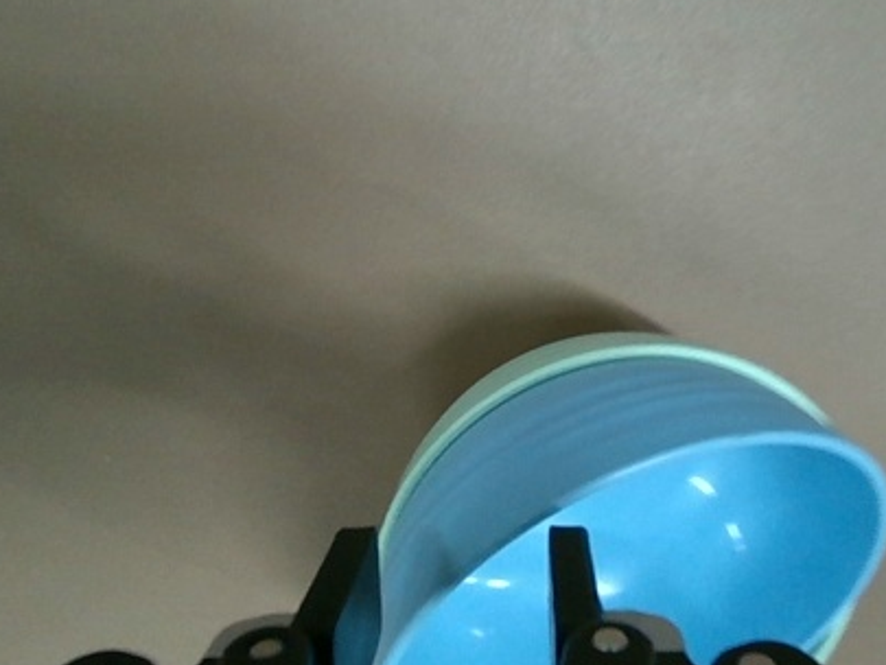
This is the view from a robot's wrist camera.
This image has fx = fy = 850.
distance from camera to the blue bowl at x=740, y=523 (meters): 0.24
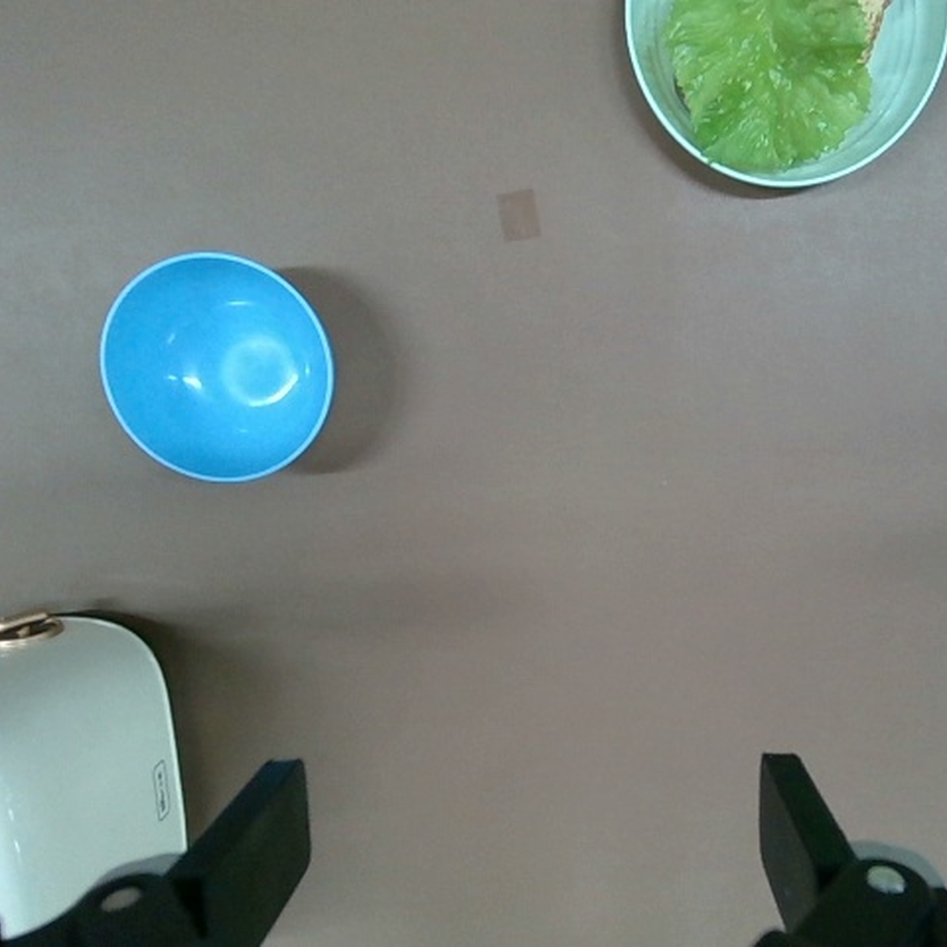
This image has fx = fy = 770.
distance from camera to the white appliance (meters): 0.43
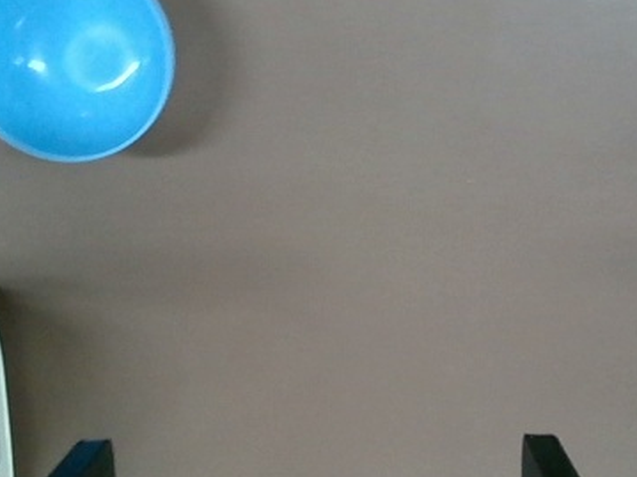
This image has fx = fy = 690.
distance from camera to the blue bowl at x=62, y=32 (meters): 0.47
